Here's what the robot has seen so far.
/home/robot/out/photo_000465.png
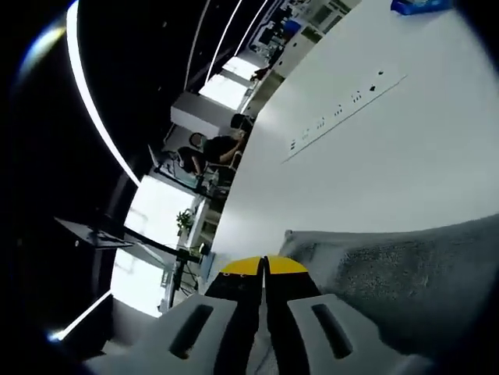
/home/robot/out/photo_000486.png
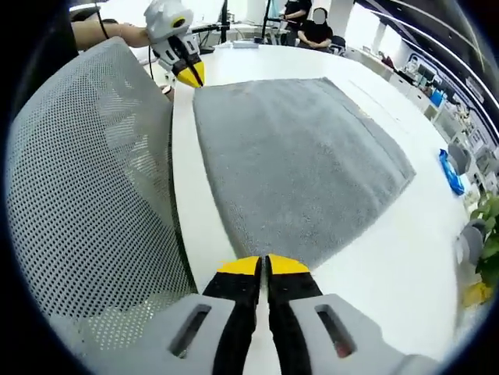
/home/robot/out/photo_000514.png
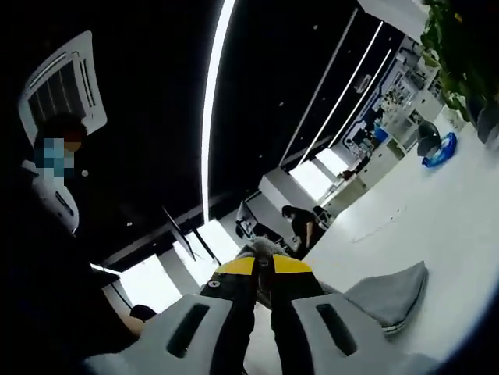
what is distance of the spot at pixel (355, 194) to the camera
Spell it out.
Two thousand eight hundred twenty-four millimetres
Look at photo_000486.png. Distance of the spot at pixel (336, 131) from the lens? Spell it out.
Two hundred fifty-two millimetres
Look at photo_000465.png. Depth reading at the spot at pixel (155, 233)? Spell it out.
Three thousand six hundred fifty-three millimetres
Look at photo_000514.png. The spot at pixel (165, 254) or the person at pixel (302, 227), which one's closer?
The person at pixel (302, 227)
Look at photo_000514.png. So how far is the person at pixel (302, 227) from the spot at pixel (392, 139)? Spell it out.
Two thousand eighty-four millimetres
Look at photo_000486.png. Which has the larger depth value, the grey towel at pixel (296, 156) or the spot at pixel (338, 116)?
The spot at pixel (338, 116)
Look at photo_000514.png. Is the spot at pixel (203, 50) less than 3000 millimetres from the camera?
Yep
